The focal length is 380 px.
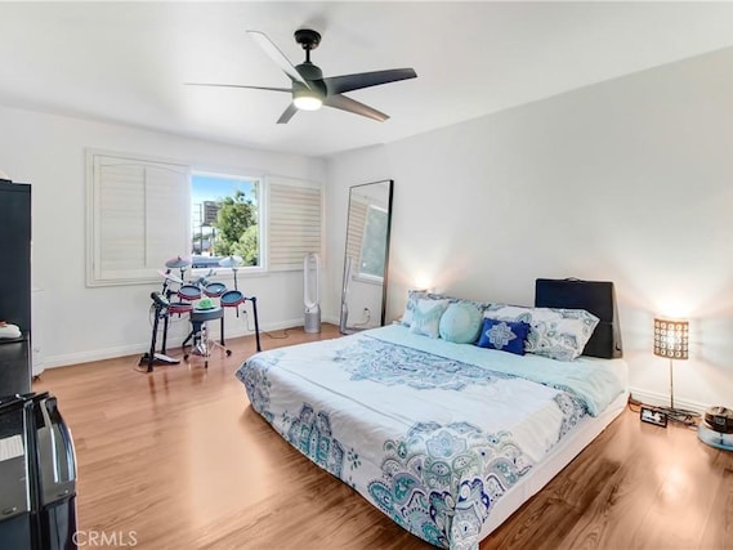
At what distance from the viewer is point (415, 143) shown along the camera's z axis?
15.2 feet

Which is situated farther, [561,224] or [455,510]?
[561,224]

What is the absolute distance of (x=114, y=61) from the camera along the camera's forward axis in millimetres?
2675

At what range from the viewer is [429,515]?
1.61 meters

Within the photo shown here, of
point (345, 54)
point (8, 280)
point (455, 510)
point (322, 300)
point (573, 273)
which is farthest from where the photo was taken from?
point (322, 300)

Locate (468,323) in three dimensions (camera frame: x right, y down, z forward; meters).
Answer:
(0.89, 0.43, 3.34)

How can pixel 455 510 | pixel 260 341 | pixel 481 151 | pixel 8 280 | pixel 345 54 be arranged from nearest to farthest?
pixel 455 510, pixel 8 280, pixel 345 54, pixel 481 151, pixel 260 341

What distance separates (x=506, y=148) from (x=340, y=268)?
293 cm

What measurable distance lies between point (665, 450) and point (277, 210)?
4.87 meters

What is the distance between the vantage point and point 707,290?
2763mm

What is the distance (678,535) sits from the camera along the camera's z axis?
1703 mm

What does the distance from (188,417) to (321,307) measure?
3.41 metres

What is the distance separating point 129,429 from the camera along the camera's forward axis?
2621mm

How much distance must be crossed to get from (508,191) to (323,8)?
2465 mm

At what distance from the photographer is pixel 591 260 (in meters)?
3.30

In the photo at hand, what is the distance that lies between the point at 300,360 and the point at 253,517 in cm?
114

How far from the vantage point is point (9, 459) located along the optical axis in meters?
0.78

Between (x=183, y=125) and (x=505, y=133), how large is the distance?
134 inches

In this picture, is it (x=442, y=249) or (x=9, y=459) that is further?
(x=442, y=249)

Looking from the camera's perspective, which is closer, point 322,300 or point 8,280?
point 8,280

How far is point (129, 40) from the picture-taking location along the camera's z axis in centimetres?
242

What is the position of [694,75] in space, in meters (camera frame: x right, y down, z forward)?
(2.36, -1.43, 2.76)

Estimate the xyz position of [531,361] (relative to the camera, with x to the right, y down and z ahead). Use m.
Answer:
(1.22, 0.64, 2.82)
